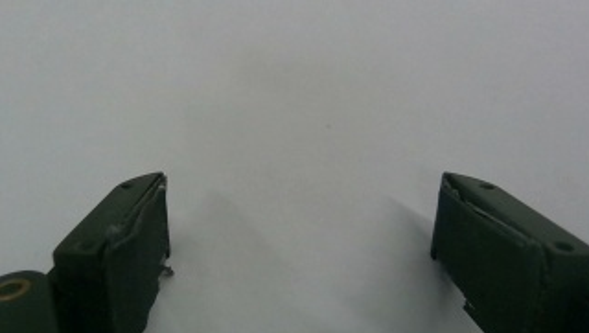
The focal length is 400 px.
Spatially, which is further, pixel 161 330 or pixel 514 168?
pixel 514 168

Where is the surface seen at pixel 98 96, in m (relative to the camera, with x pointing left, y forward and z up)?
(0.066, 0.132, 0.024)

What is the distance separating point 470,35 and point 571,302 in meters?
0.118

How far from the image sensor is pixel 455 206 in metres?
0.089

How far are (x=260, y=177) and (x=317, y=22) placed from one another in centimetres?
7.0

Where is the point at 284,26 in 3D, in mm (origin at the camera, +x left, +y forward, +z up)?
(4, 153, 53)

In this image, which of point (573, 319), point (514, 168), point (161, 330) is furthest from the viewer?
point (514, 168)

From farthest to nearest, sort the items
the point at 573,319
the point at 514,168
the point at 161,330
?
1. the point at 514,168
2. the point at 161,330
3. the point at 573,319

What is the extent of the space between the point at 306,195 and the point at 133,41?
0.087 metres

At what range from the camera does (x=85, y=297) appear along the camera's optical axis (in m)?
0.059

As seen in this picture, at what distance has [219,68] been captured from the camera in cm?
14.1

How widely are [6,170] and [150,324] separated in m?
0.066

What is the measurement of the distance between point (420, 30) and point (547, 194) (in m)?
0.073

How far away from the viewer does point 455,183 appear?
0.092 m

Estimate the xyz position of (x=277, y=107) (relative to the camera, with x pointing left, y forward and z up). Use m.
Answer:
(0.006, 0.134, 0.020)

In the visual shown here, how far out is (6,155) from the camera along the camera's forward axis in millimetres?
118

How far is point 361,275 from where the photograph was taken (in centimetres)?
10.9

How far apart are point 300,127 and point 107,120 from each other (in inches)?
2.48

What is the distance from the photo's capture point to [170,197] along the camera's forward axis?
116 mm

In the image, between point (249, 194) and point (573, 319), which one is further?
point (249, 194)

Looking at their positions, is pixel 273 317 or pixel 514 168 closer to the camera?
pixel 273 317

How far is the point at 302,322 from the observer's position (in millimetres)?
102

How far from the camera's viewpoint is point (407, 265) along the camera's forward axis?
112mm
